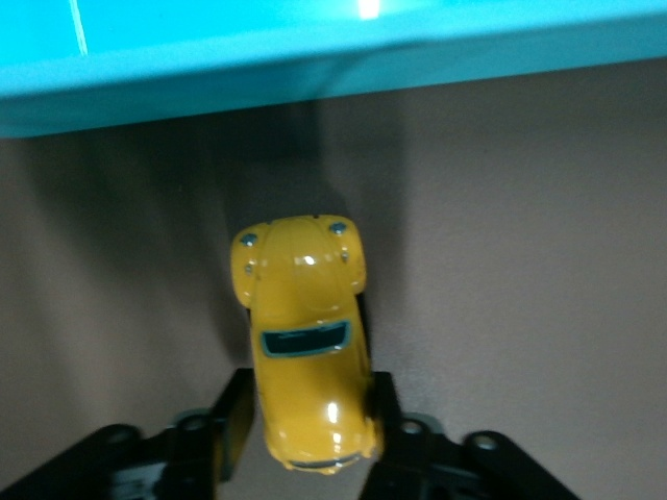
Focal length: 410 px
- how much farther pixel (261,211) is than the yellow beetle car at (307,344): 27 mm
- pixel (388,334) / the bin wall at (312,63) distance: 118 mm
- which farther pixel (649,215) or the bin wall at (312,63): Pixel (649,215)
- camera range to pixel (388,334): 175 mm
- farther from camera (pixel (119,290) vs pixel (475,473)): Pixel (119,290)
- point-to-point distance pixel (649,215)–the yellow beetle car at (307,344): 150 mm
